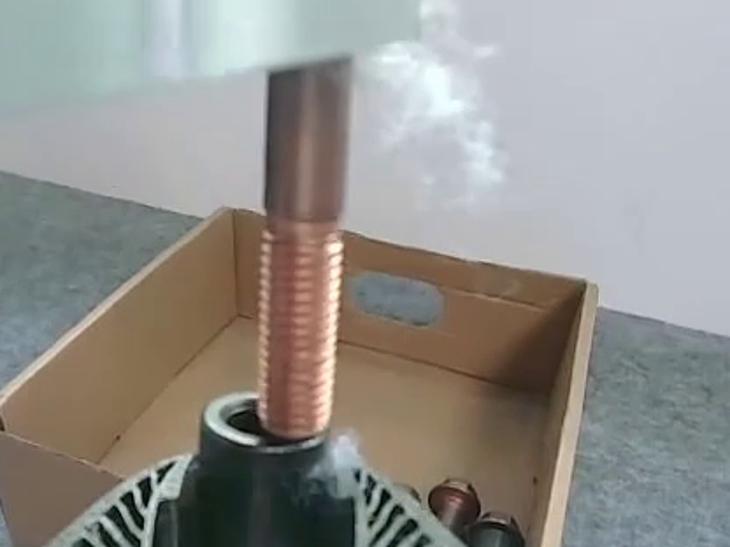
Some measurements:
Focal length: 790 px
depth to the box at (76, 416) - 30.9 centimeters
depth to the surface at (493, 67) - 44.8 centimeters
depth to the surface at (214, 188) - 54.5 centimeters
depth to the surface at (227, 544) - 11.0 centimeters
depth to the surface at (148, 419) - 35.8 centimeters
